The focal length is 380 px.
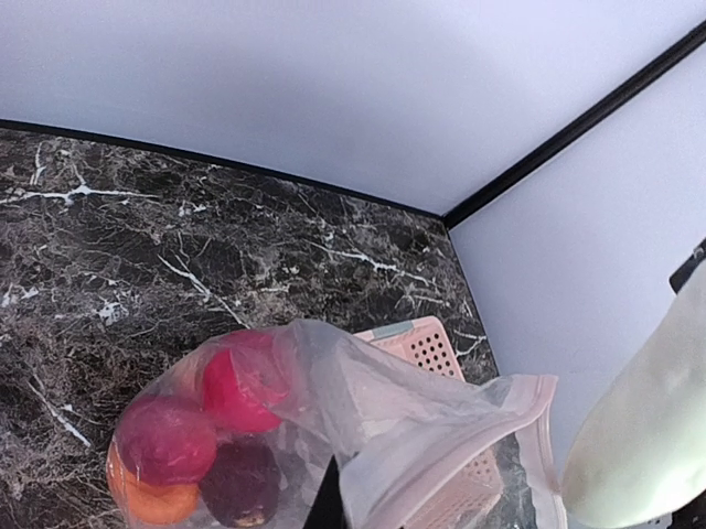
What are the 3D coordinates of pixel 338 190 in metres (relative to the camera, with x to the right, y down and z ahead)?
(-0.010, -0.140, 0.689)

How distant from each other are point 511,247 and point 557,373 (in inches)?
12.02

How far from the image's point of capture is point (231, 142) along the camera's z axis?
21.65 inches

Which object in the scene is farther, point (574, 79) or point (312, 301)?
point (574, 79)

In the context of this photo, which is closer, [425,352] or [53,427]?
[53,427]

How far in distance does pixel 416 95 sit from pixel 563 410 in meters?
0.688

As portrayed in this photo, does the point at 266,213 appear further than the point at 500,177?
No

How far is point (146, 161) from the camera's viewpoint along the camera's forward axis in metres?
0.459

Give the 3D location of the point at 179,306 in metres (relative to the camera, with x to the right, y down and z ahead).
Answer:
(-0.188, 0.046, 0.404)

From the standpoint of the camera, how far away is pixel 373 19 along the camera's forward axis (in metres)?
0.417

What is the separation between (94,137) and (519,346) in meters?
0.892

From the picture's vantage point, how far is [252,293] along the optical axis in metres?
0.473

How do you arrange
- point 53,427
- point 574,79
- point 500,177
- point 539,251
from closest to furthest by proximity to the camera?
point 53,427, point 574,79, point 539,251, point 500,177

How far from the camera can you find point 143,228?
0.417 metres

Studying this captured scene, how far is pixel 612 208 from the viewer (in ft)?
2.091

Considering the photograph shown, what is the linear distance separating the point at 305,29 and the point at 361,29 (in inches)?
2.92

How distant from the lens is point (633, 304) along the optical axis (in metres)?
0.590

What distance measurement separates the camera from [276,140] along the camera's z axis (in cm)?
57.6

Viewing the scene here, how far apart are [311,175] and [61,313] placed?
48.1cm

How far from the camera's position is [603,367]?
2.038 ft

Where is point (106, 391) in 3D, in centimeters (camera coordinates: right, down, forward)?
(-23.4, 12.4, 30.9)

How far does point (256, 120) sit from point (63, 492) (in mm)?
529

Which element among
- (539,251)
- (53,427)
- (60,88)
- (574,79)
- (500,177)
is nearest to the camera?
(53,427)
